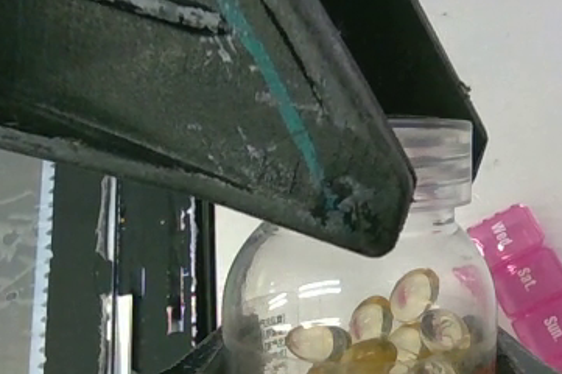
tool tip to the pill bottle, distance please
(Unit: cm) 6.1
